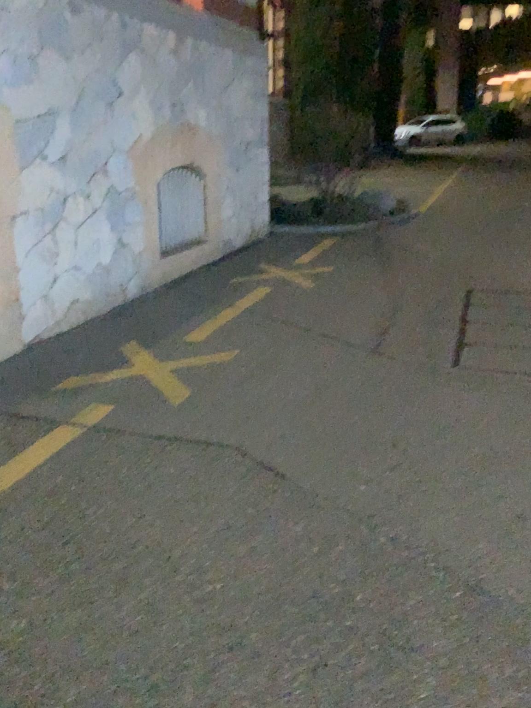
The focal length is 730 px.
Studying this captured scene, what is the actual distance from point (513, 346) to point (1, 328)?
3.31 m

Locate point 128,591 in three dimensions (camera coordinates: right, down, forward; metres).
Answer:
(-0.45, 0.78, 2.42)

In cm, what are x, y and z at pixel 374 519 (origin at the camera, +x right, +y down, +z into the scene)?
(42, 64, 288)

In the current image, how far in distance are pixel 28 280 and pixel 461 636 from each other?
363 cm

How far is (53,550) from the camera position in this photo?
2.64 m

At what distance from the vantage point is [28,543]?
2674mm

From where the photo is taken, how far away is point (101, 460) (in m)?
3.33

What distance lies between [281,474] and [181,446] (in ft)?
1.79

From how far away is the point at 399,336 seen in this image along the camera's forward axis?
5.02m

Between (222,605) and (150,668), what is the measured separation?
1.14 feet

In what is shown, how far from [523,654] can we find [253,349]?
2860mm

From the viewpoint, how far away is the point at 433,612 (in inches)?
92.5

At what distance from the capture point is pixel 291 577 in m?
2.52

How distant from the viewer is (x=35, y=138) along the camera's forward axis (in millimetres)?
4670

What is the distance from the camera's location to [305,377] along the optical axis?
4.35 m

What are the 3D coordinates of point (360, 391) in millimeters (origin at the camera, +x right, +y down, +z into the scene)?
(539, 209, 4162)

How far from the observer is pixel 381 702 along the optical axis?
200cm
